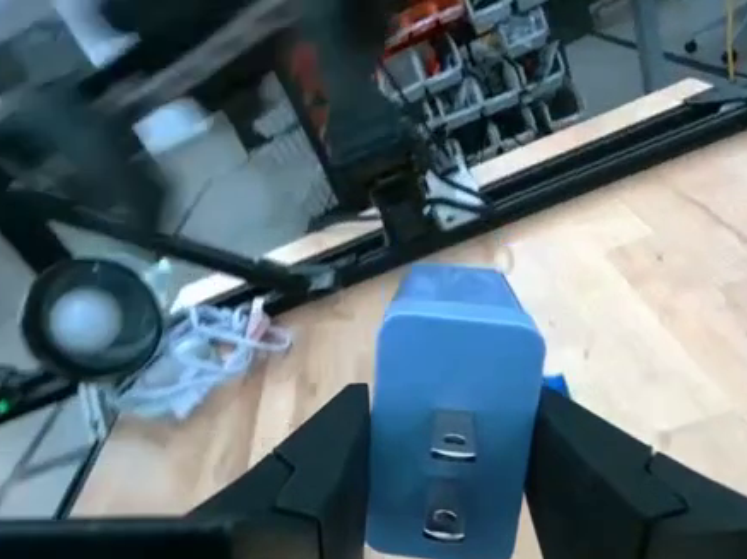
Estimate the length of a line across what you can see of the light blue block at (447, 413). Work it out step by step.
Real size ≈ 2.6 cm
Endpoints: (374, 406), (534, 423)
Size in pixels = sqrt((534 - 374)^2 + (423 - 406)^2) = 161 px
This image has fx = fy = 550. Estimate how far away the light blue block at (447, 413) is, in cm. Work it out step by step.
Depth = focal length * real size / size in pixels = 550 * 2.6 / 161 = 8.9 cm
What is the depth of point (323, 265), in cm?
61.6
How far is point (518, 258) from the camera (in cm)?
51.9
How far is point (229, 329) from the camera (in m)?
0.56
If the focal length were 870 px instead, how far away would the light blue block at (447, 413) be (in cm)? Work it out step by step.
Depth = focal length * real size / size in pixels = 870 * 2.6 / 161 = 14.0 cm
